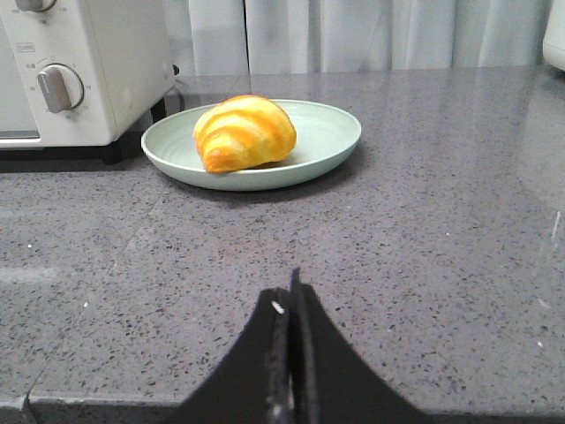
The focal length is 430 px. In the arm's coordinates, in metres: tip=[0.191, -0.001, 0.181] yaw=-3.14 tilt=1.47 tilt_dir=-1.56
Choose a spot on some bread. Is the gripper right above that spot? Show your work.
Bread: at (243, 132)
Going straight down, the gripper lands: below the image
Error right in the image: about -0.033 m
Error up in the image: about 0.214 m
Image right, in the arm's axes = (cos(yaw), sin(yaw)) = (cos(-3.14), sin(-3.14)) = (-1.000, -0.002)
Image up, in the arm's axes = (-sin(yaw), cos(yaw)) = (0.002, -1.000)
Move = error right * image right + error up * image up = -0.033 * (-1.000, -0.002) + 0.214 * (0.002, -1.000) = (0.033, -0.214) m
New position = tip + move = (0.191, -0.001) + (0.033, -0.214) = (0.224, -0.215) m
Length of the move = sqrt(0.033^2 + (-0.214)^2) = 0.217 m
Lined up (within 0.02 m)? 0.217 >= 0.02, so no
